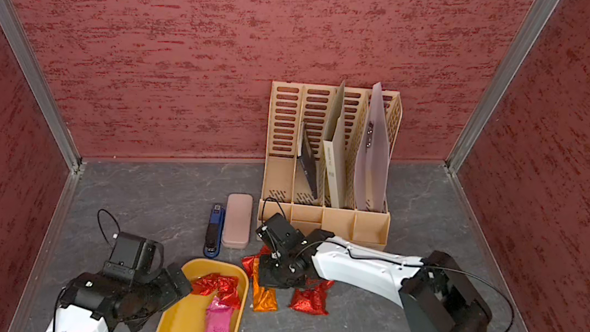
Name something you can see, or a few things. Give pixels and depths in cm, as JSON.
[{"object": "beige folder in organizer", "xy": [335, 166], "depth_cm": 91.8}, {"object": "black folder in organizer", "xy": [307, 161], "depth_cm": 104.4}, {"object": "lilac clipboard in organizer", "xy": [371, 179], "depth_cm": 118.9}, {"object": "blue black stapler", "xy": [211, 248], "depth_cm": 102.0}]
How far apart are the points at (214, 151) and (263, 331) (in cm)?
59.0
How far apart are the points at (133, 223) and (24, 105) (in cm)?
40.3
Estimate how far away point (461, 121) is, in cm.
116.0
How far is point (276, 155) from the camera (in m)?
1.252
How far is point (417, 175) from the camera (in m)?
1.207
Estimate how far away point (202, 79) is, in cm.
105.2
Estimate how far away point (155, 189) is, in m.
1.164
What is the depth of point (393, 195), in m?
1.159
